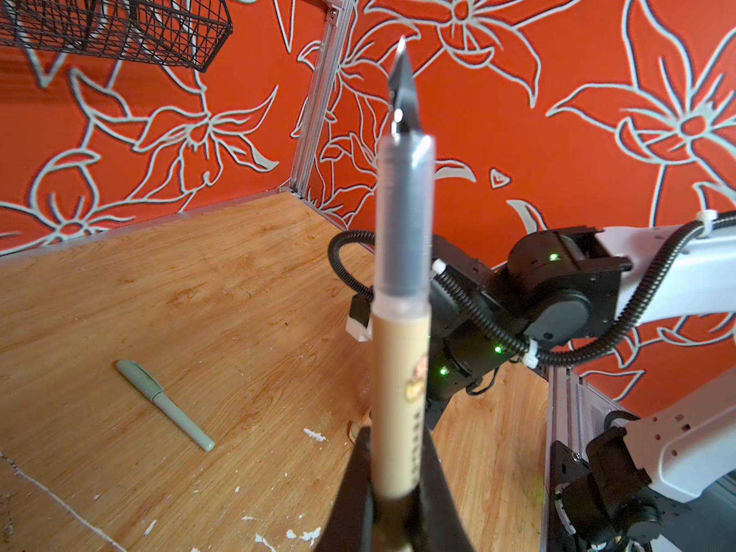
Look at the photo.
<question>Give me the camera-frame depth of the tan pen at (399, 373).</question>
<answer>Somewhere near 6.1 centimeters.</answer>
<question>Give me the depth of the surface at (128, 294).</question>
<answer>Somewhere near 43.3 centimeters.</answer>
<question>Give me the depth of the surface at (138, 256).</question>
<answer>Somewhere near 48.2 centimeters.</answer>
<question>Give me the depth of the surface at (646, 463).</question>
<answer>Somewhere near 31.5 centimeters.</answer>
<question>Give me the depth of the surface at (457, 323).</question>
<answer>Somewhere near 24.8 centimeters.</answer>
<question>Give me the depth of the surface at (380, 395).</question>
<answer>Somewhere near 6.4 centimeters.</answer>
